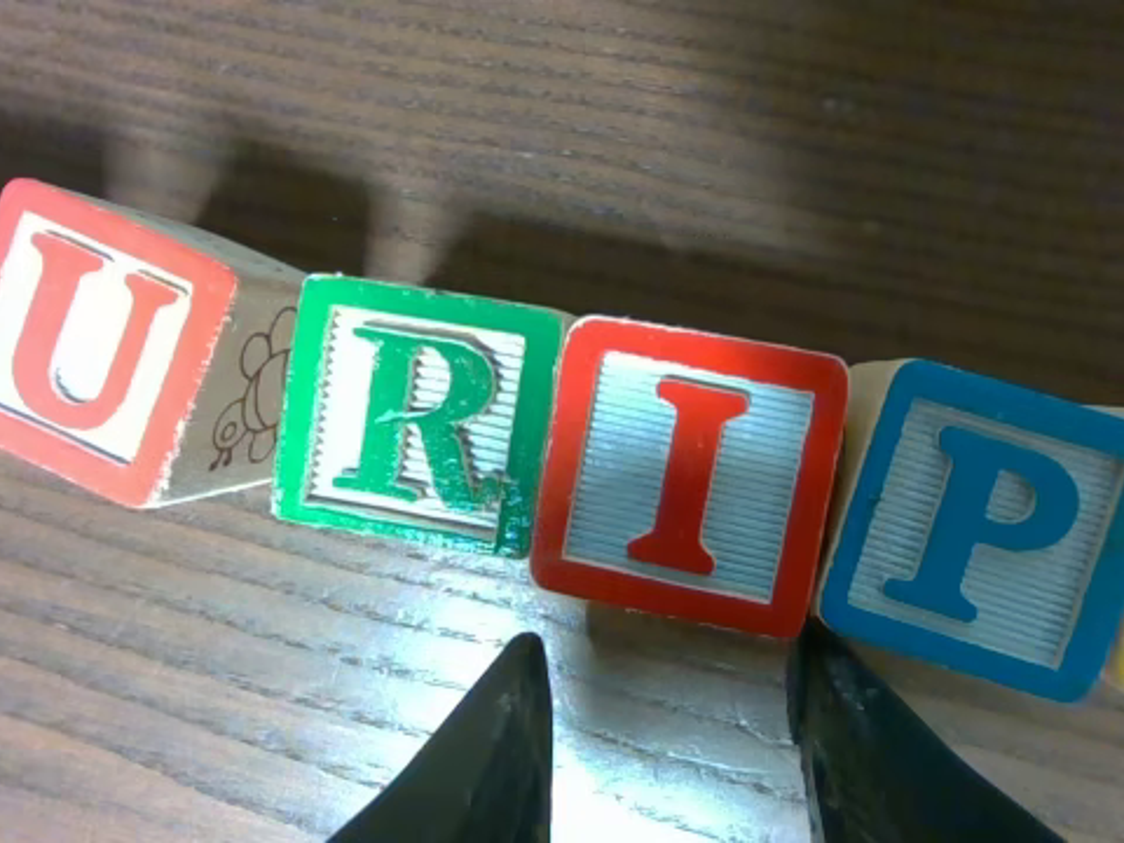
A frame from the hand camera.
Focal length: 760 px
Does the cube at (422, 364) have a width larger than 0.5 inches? yes
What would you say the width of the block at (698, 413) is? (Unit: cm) about 2.9 centimetres
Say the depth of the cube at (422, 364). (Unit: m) about 0.081 metres
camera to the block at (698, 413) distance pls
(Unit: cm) about 7.8 centimetres
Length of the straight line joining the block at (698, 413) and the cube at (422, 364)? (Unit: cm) about 3.0 centimetres
